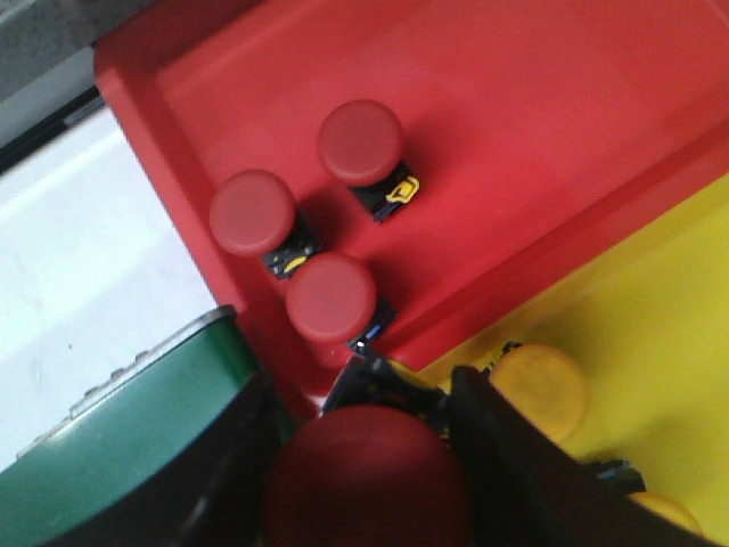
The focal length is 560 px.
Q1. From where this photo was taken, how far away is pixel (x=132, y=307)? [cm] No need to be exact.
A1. about 33 centimetres

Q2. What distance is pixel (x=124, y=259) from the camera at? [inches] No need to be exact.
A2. about 13 inches

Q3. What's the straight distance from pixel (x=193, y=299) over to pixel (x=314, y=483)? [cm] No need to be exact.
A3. about 24 centimetres

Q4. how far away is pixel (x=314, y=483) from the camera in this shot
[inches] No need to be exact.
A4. about 4 inches

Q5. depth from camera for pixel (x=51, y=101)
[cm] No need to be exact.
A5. about 34 centimetres

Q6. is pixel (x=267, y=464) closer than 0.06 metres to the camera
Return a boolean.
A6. false

